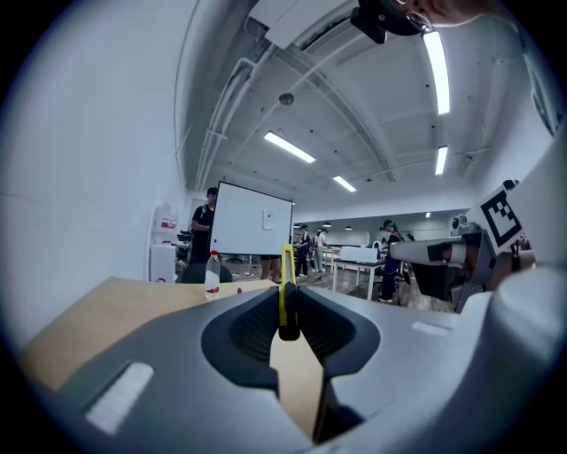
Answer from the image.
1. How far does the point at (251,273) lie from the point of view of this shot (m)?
3.461 m
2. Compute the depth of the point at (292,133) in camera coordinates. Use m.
2.773 m
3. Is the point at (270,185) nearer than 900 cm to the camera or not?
yes
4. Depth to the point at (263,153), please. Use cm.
360.3 cm
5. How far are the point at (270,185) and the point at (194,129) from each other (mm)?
3852 mm
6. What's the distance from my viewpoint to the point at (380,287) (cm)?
261.9 cm
